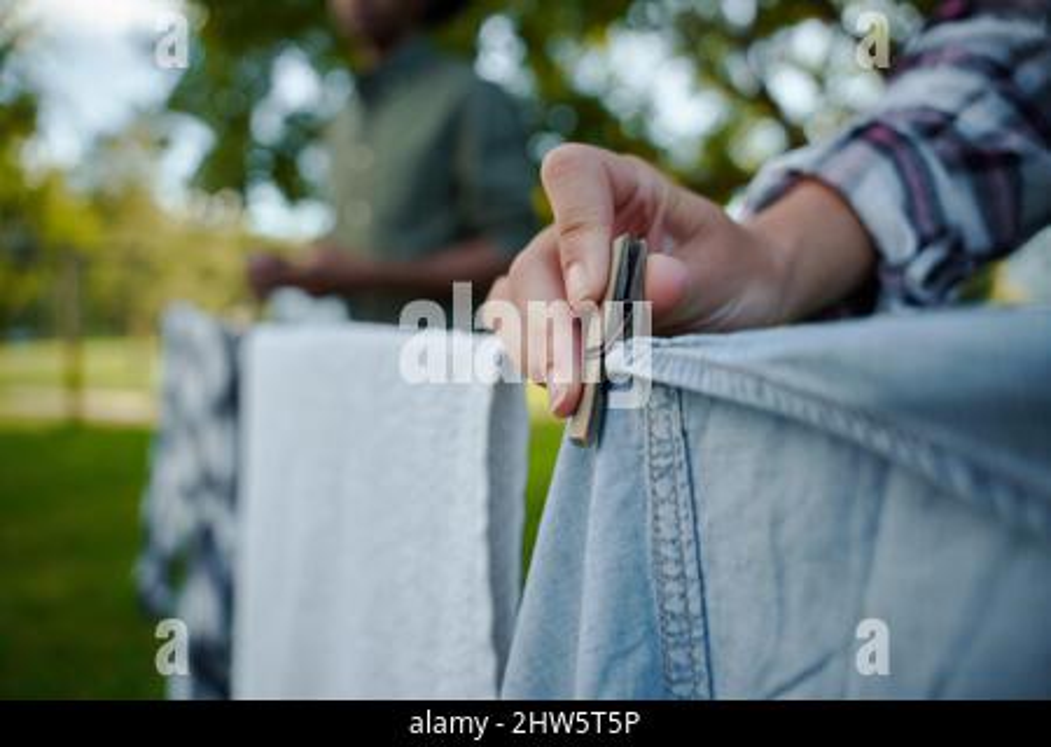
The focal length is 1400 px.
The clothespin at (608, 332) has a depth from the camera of 47.0 cm.
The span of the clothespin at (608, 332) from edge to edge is 1.4 cm.
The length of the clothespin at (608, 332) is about 7.2 cm.
